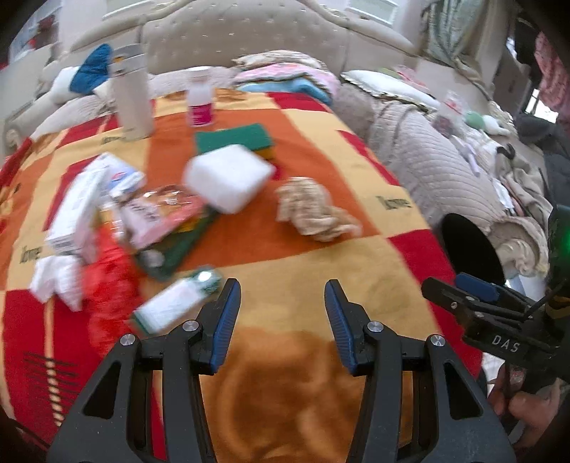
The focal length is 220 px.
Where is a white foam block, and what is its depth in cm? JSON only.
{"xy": [228, 178], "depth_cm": 17.7}
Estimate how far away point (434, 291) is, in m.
0.138
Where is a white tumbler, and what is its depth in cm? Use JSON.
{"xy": [132, 96], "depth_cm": 23.3}
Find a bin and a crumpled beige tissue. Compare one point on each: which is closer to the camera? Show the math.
Bin: at (470, 246), depth: about 33.7 cm
Crumpled beige tissue: at (315, 210), depth: about 20.0 cm
Comparison: 20.0 < 33.7
Closer to the camera: crumpled beige tissue
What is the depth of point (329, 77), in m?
0.862
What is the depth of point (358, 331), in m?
0.077
